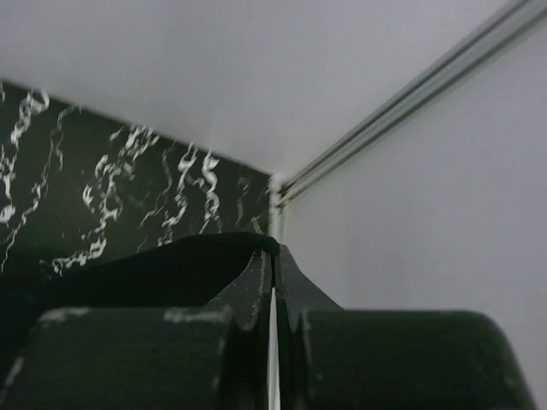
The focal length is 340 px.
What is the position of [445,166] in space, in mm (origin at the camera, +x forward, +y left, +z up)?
(370, -188, 47)

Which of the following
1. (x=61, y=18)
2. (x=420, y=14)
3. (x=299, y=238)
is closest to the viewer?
(x=420, y=14)

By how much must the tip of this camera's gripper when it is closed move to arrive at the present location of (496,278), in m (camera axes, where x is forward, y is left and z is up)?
(0.145, -0.196, -0.043)

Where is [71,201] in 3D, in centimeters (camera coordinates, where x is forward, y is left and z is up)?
(43.5, 26.9, 1.0)

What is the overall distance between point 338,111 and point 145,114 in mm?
286

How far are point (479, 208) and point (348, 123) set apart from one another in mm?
233

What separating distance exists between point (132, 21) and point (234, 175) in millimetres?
274

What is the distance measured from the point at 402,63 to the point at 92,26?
0.363m

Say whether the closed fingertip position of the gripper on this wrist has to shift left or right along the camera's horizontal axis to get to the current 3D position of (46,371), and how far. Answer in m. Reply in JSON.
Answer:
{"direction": "left", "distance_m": 0.020}

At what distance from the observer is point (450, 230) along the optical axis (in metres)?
0.344

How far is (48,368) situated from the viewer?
3.1 cm

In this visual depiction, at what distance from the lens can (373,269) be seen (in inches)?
16.67

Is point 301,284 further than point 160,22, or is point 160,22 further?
point 160,22

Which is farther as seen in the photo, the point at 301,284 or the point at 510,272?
the point at 510,272

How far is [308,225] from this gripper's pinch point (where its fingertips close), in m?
0.435

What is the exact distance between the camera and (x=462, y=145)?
357 millimetres

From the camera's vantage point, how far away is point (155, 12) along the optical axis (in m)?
0.359

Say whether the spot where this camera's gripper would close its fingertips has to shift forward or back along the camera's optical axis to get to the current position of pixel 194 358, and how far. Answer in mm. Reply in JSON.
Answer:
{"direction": "back", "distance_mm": 116}

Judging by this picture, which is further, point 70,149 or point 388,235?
point 70,149

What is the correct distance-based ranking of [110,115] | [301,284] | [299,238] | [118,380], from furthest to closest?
[299,238]
[110,115]
[301,284]
[118,380]

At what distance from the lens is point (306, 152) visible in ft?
1.857

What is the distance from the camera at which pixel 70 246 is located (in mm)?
415

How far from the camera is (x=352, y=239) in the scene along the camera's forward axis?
47.4 centimetres

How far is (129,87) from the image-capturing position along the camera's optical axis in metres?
0.457

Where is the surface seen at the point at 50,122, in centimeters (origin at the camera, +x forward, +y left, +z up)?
(45.9, 31.3, 11.9)

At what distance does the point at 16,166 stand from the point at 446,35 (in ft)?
1.757

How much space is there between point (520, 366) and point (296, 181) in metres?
0.597
